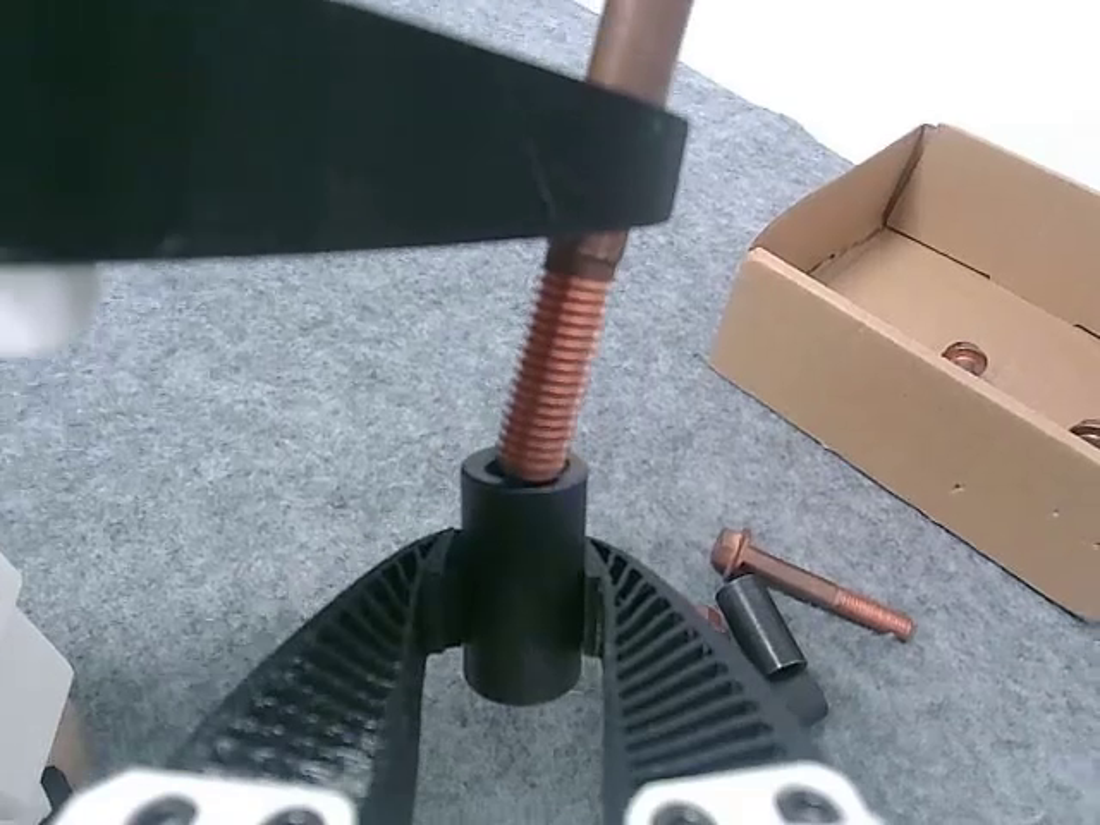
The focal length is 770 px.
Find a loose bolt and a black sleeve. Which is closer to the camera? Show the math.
Loose bolt: at (810, 588), depth ~ 28.3 cm
Black sleeve: at (521, 578), depth ~ 11.6 cm
Depths: 11.6 < 28.3
Closer: black sleeve
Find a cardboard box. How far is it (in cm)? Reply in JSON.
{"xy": [894, 415], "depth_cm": 30.8}
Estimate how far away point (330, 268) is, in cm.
37.5
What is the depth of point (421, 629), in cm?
10.8
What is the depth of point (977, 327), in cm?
40.9
